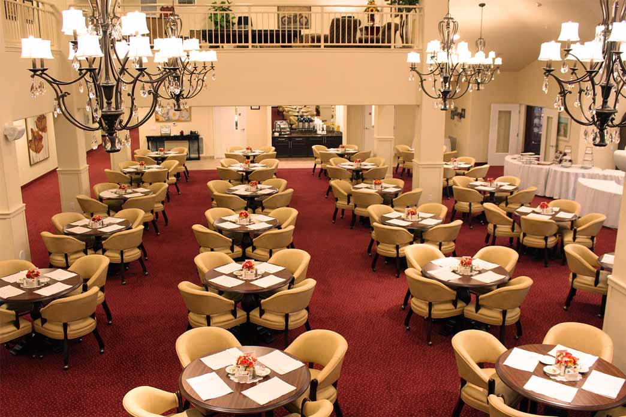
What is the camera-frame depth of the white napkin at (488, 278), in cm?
670.3
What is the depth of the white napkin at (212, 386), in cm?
451.2
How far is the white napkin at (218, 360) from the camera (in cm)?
492.6
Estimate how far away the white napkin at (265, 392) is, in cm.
445.3
